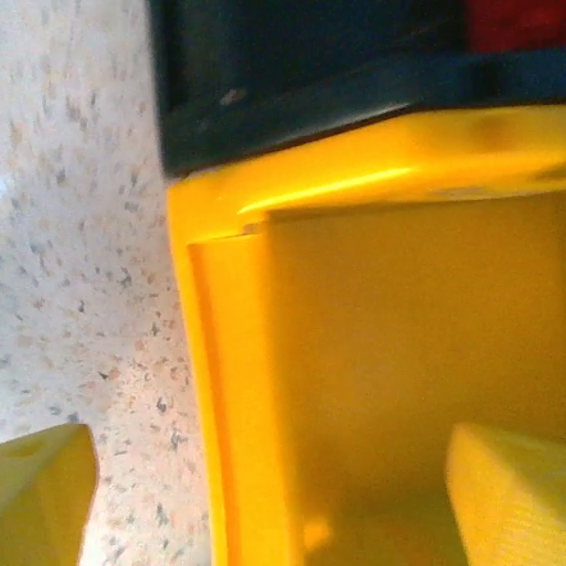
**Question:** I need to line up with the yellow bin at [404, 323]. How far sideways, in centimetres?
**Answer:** Right by 4.4 cm

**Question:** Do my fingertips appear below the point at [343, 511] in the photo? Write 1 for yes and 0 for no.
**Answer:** 0

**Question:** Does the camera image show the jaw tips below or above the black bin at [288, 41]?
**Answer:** Below

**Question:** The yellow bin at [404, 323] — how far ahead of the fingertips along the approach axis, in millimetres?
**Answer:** 70 mm

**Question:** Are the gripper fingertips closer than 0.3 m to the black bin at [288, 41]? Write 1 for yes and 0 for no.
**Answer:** 1

